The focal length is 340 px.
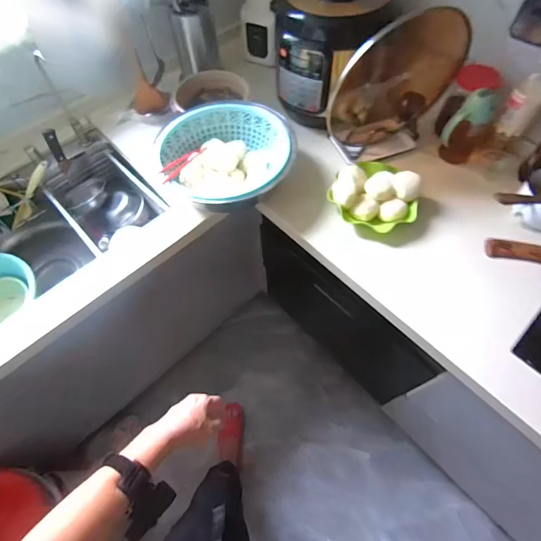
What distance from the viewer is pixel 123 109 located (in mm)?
990

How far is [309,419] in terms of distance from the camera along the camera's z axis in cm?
139.2

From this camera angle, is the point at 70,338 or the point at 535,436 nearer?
the point at 535,436

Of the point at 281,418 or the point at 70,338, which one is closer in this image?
the point at 70,338

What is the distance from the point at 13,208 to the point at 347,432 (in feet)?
4.505

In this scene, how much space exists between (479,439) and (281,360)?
72.7 cm

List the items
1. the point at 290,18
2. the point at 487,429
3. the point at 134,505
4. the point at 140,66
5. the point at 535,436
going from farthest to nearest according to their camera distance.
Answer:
the point at 487,429
the point at 140,66
the point at 290,18
the point at 535,436
the point at 134,505

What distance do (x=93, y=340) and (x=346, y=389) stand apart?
3.154ft

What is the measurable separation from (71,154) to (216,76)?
497 millimetres

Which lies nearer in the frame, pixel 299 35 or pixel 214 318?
pixel 299 35

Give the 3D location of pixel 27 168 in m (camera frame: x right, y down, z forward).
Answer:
(-0.715, -0.301, 0.968)

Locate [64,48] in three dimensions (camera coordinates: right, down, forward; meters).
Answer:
(-0.530, -0.571, 0.833)

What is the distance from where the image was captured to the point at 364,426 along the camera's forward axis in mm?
1350

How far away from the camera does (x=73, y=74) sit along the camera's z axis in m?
0.883

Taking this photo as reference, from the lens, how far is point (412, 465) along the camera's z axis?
126.7cm

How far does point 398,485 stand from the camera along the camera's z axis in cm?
126.5

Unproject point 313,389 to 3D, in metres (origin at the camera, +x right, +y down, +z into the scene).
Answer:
(0.174, 0.487, 1.431)

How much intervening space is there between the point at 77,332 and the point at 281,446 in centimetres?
86.3

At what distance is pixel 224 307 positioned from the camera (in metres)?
1.467

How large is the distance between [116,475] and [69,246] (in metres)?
0.913

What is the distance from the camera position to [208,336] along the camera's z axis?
143.7cm

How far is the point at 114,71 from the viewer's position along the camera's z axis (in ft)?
2.985

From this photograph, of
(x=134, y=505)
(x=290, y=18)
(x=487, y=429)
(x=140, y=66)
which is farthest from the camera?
(x=487, y=429)
